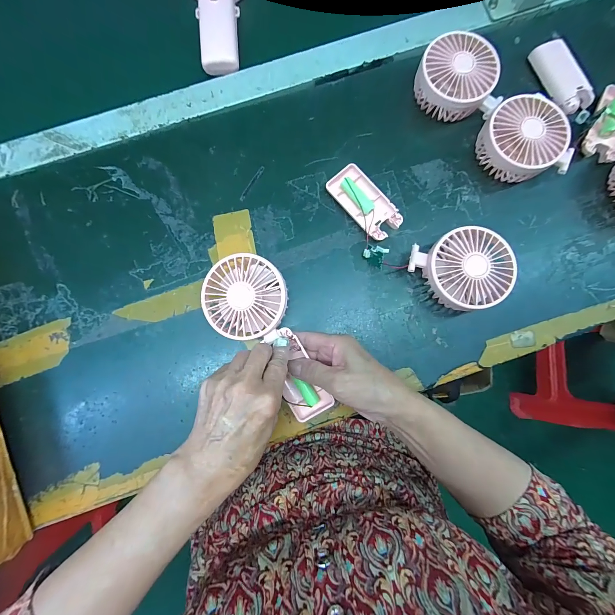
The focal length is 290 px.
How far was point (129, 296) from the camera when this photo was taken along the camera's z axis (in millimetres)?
342

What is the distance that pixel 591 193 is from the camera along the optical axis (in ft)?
1.175

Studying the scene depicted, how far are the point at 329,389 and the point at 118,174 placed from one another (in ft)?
1.172

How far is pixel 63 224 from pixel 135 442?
27.0cm

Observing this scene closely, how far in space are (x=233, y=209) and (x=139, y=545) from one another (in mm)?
323

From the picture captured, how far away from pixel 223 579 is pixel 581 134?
1.905 feet

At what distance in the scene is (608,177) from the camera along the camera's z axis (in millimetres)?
357

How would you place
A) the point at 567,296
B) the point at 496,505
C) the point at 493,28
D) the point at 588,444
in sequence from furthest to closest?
the point at 588,444, the point at 493,28, the point at 567,296, the point at 496,505

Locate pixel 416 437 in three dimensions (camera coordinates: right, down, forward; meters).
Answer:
(0.098, 0.117, 0.264)

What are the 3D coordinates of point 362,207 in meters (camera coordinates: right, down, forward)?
(0.065, -0.117, 0.344)

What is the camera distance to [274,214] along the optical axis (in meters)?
0.354

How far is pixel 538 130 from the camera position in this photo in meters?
0.318

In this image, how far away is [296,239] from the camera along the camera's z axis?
1.149 feet

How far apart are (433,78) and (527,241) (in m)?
0.218

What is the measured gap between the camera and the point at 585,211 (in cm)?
35.6

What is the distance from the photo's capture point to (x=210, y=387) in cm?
23.5

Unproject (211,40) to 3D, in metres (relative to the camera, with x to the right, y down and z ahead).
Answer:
(-0.116, -0.321, 0.353)

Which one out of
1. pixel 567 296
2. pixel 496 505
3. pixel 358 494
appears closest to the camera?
pixel 496 505

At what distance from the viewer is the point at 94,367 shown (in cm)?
33.1

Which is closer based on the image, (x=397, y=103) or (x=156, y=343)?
(x=156, y=343)

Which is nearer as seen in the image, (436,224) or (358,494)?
(358,494)

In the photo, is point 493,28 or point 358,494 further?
point 493,28

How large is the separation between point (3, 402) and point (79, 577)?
23.2cm
